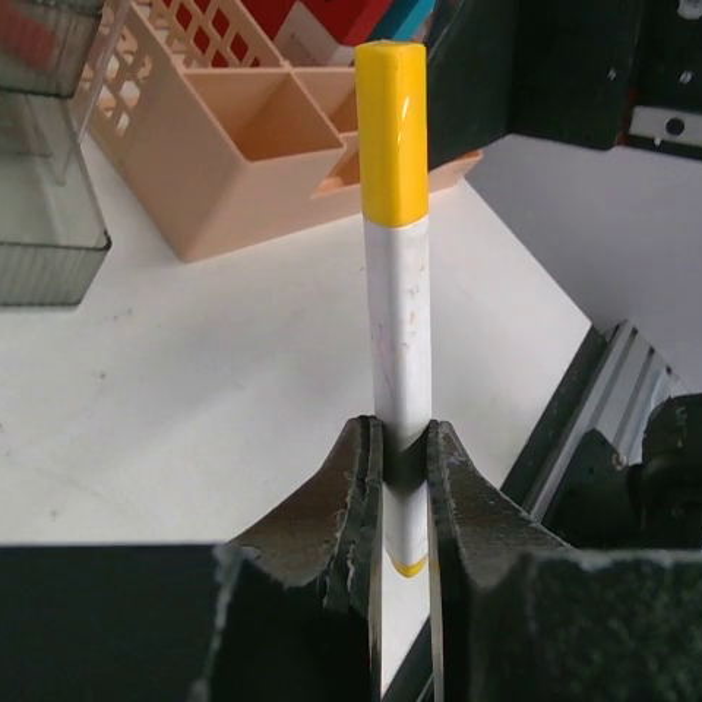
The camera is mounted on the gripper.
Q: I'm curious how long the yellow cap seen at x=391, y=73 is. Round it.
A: Approximately 0.03 meters.
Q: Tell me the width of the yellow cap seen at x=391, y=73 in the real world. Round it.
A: Somewhere near 0.01 meters.
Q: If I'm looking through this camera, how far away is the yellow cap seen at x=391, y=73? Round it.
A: About 0.10 meters from the camera.
